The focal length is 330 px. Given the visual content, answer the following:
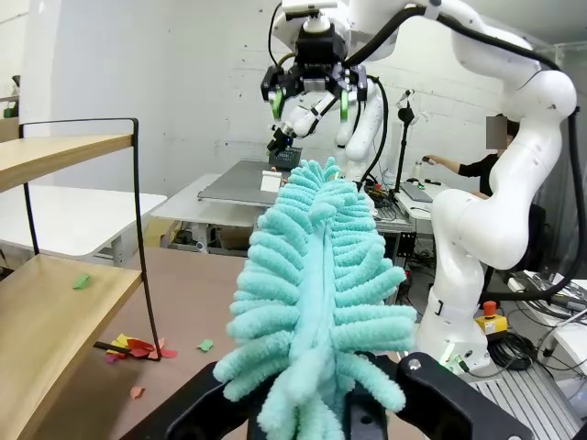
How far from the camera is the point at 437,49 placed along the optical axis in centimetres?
280.1

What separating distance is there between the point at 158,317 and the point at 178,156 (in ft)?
9.506

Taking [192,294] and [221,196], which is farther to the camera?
[221,196]

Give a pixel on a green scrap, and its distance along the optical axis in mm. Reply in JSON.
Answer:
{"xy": [81, 281], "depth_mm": 357}

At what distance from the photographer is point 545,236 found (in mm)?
2196

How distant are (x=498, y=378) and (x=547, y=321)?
22.7 cm

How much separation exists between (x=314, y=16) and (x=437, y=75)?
308.9 centimetres

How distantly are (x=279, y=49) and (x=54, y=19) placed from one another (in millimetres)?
2119

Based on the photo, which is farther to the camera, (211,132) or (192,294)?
(211,132)

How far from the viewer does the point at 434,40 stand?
2.773 meters

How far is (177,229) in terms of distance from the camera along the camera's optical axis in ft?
7.851

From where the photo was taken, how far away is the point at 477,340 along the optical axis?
66.1cm

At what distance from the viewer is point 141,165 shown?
2.639 m

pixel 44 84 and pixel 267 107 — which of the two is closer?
pixel 44 84

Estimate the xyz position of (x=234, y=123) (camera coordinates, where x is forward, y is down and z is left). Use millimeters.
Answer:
(3094, -991, 589)

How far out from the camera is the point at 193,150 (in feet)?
10.369

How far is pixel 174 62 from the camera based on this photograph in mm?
2831

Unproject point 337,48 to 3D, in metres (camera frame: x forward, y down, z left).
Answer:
(0.443, -0.263, -0.064)
